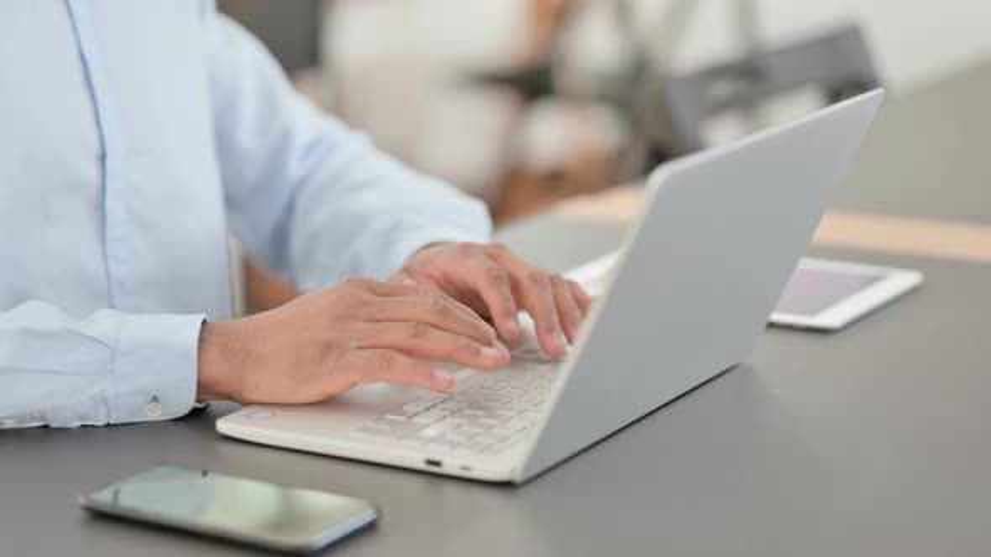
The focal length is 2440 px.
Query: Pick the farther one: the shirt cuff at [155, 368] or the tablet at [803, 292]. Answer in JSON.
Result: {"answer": "tablet"}
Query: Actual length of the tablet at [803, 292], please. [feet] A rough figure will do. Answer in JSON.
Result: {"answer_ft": 1}
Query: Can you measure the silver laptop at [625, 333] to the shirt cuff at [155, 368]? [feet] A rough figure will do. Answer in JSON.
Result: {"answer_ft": 1}
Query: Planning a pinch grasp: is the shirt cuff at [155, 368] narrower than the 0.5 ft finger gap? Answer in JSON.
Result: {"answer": true}
